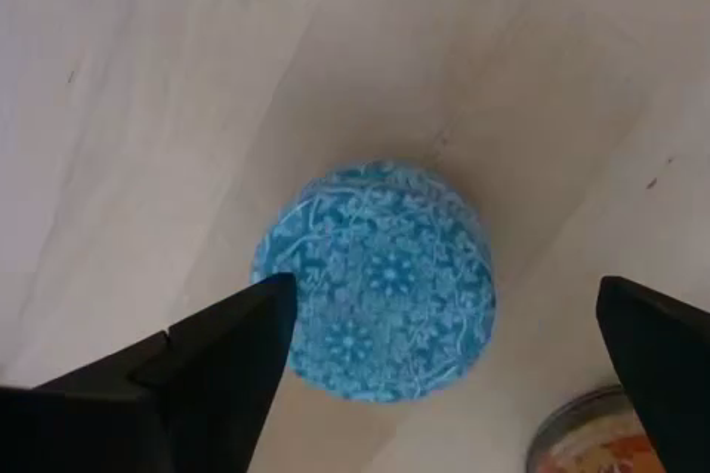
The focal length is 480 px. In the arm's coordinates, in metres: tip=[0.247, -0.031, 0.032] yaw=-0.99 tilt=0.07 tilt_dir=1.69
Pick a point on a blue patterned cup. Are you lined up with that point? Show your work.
Blue patterned cup: at (373, 281)
Where the gripper would land: (444, 280)
Gap right in the picture ~ -0.017 m
Gap up in the picture ~ -0.001 m
Picture right, in the arm's axes = (cos(yaw), sin(yaw)) = (cos(-0.99), sin(-0.99)) = (0.549, -0.836)
Picture up, in the arm's axes = (-sin(yaw), cos(yaw)) = (0.836, 0.549)
Move = gap right * picture right + gap up * picture up = -0.017 * (0.549, -0.836) + (-0.001) * (0.836, 0.549) = (-0.010, 0.014) m
Goal = tip + move = (0.247, -0.031) + (-0.010, 0.014) = (0.237, -0.017) m
Length of the move = sqrt((-0.010)**2 + 0.014**2) = 0.017 m
Lined up (within 0.02 m)? 0.017 < 0.02, so yes
